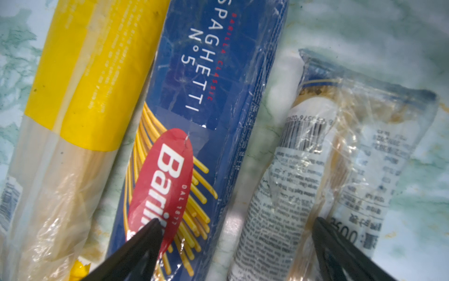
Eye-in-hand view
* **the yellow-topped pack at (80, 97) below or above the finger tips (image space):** above
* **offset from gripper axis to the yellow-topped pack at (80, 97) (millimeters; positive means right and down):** [-108, -62]
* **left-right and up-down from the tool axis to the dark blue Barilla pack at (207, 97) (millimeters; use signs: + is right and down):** [-16, -66]
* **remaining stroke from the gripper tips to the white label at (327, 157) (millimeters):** 13
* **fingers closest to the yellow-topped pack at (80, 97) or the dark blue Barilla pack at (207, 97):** dark blue Barilla pack
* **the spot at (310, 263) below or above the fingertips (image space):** below
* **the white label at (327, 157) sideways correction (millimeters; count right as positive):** 54
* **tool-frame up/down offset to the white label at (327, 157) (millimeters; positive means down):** -38
